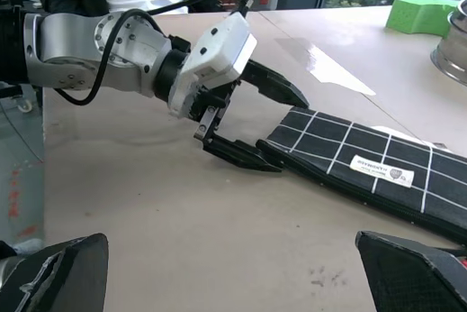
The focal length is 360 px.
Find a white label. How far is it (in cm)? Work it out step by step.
Position in the image: (402, 177)
Edge pixels: (351, 162), (412, 180)
Apparent span = √((412 − 351)² + (180 − 162)²) = 64 px
Real span ≈ 5.1 cm
Distance from the camera = focal length × real span / apparent span = 360 × 5.1 / 64 = 28.7 cm
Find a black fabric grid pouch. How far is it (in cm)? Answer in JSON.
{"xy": [430, 186], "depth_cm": 28.9}
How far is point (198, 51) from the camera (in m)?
0.282
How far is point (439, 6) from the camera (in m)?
0.584
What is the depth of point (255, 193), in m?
0.296
